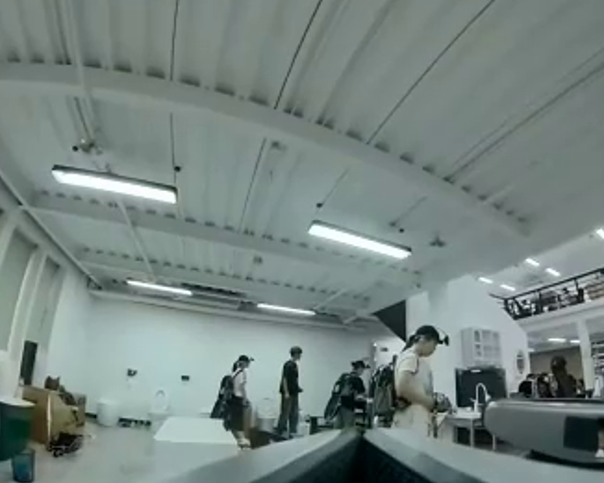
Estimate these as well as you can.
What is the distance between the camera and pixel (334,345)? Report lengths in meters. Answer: 4.913
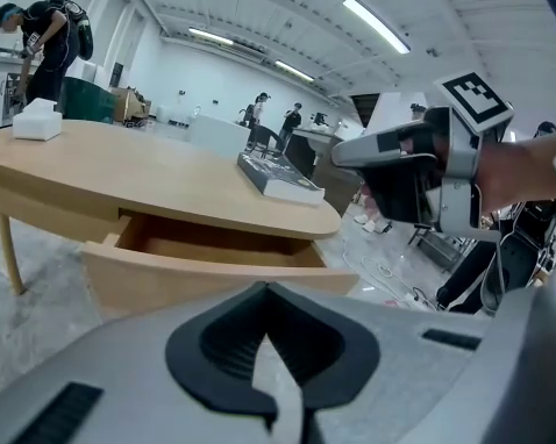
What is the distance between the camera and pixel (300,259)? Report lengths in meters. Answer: 0.386
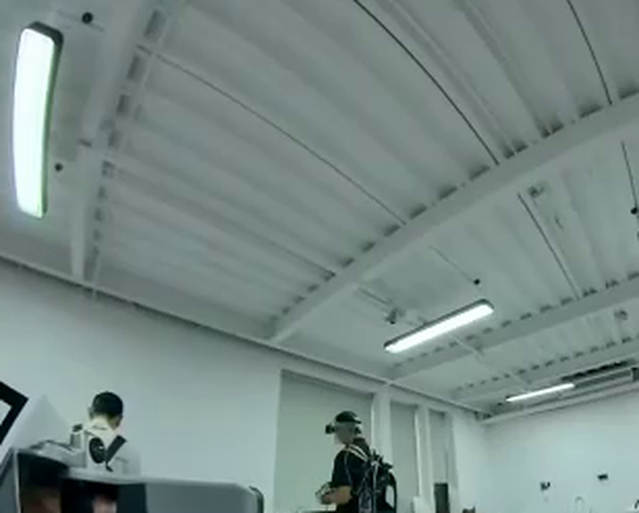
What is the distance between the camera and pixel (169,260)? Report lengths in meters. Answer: 2.750
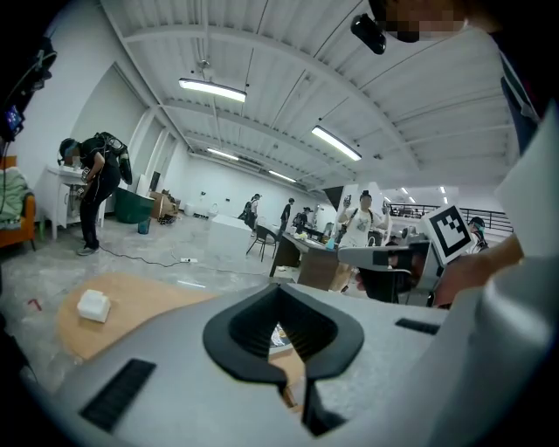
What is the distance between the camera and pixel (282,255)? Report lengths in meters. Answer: 1.942
